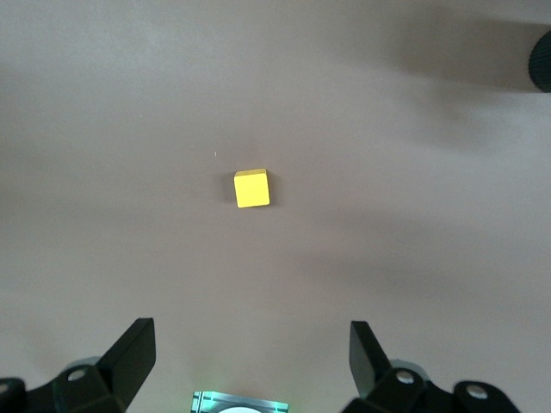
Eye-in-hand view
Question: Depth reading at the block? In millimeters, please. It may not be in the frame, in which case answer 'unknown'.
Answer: Around 507 mm

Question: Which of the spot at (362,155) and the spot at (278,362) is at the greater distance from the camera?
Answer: The spot at (278,362)

